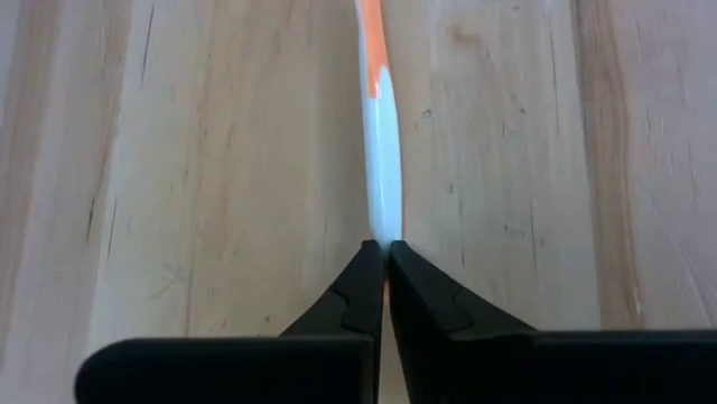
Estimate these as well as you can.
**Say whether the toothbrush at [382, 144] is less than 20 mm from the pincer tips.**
No.

